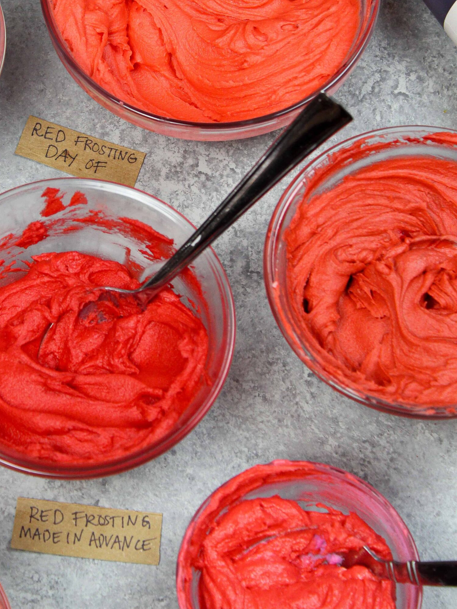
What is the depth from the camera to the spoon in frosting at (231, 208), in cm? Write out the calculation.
Edges: (97, 323), (339, 103)
True size across the view: about 14.5 cm
Apparent size = sqrt((339 - 97)^2 + (323 - 103)^2) = 327 px
Focal length: about 1330 px
Depth = focal length * true size / apparent size = 1330 * 14.5 / 327 = 59.0 cm
